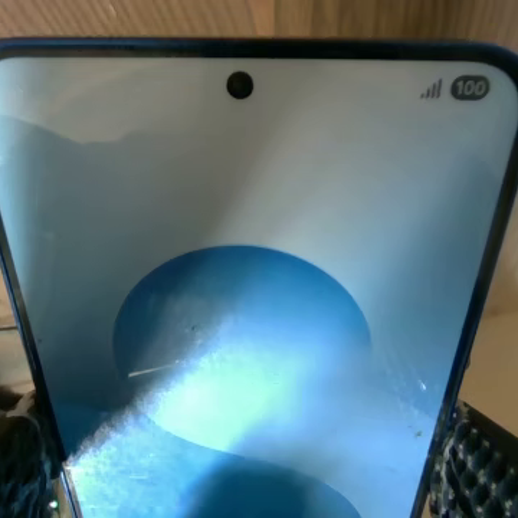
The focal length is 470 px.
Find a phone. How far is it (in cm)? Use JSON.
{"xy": [249, 192], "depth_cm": 7.1}
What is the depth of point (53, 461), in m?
0.095
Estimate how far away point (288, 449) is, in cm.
9.2
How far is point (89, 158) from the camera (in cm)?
6.9
